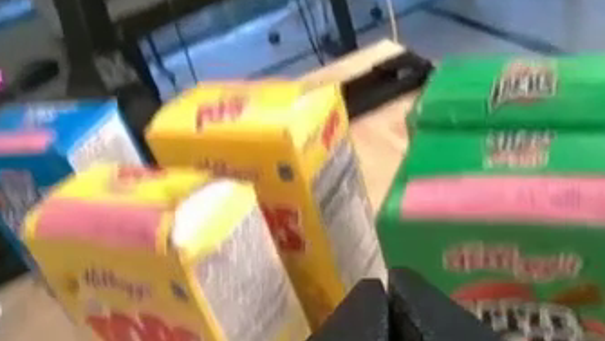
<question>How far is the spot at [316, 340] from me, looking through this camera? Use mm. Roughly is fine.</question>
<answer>around 74 millimeters</answer>
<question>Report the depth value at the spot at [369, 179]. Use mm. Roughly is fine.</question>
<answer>around 643 millimeters</answer>
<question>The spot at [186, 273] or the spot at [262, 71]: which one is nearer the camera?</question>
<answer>the spot at [186, 273]</answer>
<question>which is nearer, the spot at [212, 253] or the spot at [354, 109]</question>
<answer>the spot at [212, 253]</answer>
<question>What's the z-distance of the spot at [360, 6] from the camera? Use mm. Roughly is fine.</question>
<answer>around 3553 millimeters</answer>
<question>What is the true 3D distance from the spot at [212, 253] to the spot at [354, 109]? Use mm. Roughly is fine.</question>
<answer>around 609 millimeters</answer>
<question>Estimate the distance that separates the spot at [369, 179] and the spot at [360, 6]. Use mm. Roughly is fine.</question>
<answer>around 3089 millimeters</answer>
